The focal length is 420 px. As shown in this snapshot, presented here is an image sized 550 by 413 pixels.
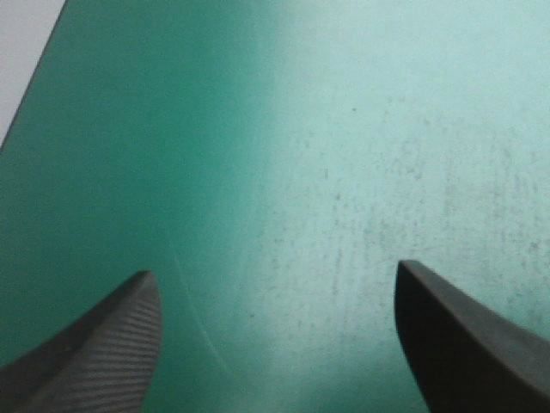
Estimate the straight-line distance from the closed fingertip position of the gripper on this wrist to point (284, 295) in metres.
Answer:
0.20

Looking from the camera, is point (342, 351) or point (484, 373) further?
point (342, 351)

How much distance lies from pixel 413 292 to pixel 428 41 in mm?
364

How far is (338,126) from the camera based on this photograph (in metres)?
0.36

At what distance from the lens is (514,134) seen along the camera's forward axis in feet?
1.26

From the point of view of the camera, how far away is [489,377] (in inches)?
2.85

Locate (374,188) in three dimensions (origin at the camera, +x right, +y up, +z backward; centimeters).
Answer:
(8.4, -0.2, -34.9)

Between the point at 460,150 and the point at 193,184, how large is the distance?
9.07 inches

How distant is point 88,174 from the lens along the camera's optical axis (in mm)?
323

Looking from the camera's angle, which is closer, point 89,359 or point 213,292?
point 89,359

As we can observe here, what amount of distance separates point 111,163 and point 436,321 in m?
0.29

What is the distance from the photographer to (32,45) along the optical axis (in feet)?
1.15

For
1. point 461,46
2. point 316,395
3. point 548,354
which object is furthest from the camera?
point 461,46

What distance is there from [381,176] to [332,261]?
0.277ft

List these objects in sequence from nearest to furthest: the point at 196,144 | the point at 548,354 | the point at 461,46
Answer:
the point at 548,354 < the point at 196,144 < the point at 461,46

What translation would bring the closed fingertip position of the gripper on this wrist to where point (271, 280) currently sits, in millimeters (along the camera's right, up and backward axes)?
(-2, -39, -193)

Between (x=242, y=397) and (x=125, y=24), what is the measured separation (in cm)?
31.4

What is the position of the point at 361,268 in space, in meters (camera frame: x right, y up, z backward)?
(0.068, -0.063, -0.325)

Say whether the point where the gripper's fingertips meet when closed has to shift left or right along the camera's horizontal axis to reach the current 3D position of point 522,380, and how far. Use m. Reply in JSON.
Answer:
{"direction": "right", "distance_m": 0.035}

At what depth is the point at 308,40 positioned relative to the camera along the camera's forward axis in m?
0.39

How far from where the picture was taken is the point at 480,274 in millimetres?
336

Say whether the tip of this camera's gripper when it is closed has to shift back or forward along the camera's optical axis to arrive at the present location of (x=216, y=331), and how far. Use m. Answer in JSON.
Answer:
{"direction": "forward", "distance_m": 0.176}

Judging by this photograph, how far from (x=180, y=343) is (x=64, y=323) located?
78mm

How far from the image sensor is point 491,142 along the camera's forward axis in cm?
37.9

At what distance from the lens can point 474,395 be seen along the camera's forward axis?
0.08 metres

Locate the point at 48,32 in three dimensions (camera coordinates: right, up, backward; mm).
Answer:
(-188, 128, -360)
